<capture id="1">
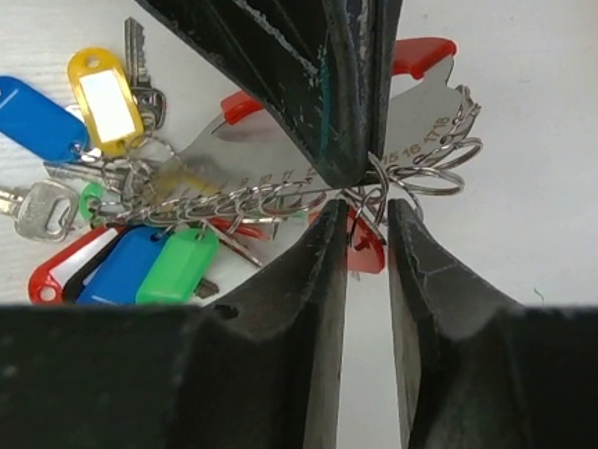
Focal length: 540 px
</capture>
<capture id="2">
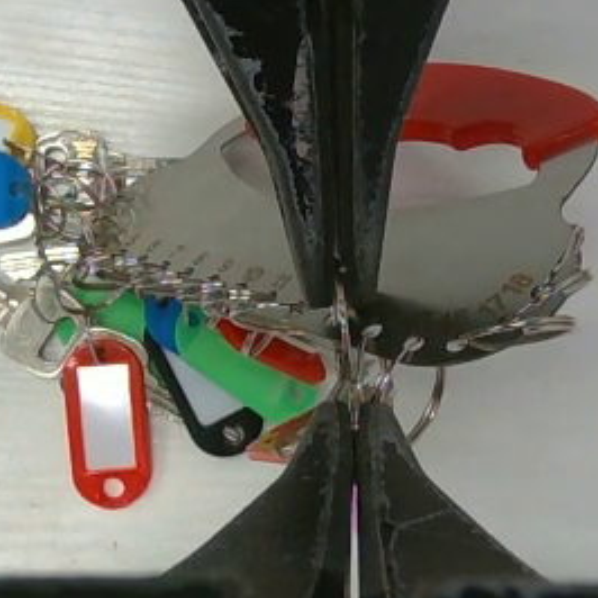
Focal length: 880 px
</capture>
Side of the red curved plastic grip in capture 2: right.
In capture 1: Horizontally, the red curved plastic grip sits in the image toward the right.
